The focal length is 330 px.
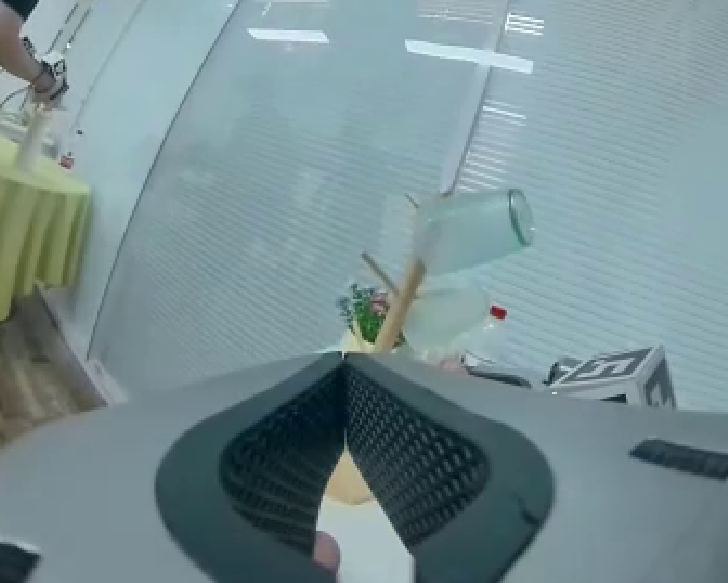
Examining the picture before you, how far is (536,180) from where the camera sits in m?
0.68

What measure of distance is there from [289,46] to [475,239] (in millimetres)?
1074

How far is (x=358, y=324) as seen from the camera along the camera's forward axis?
662 millimetres

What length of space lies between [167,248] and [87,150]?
103.1 centimetres

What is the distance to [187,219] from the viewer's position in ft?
3.38

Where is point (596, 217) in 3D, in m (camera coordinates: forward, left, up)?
(0.642, -0.525, 0.134)

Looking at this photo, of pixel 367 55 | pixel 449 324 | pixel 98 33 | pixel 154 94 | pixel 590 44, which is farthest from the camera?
pixel 98 33

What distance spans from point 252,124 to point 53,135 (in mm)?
1625

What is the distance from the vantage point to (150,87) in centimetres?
117.6

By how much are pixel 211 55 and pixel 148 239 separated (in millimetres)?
812

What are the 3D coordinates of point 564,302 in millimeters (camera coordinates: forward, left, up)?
(678, -435, -44)

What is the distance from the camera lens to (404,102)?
0.77 meters

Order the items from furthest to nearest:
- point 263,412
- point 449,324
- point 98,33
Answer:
point 98,33
point 449,324
point 263,412

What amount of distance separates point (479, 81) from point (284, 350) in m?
0.89

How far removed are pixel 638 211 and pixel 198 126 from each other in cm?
139.8

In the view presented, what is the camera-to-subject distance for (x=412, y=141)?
0.77 meters

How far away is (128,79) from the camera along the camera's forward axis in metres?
1.26

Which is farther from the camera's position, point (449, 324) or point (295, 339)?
point (295, 339)

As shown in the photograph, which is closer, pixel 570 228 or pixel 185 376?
pixel 570 228

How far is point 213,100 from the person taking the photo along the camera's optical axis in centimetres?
101.4

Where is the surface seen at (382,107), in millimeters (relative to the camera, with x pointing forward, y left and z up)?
(794, -54, 497)

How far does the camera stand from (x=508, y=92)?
68.7 centimetres

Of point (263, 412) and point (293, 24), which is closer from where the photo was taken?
point (263, 412)
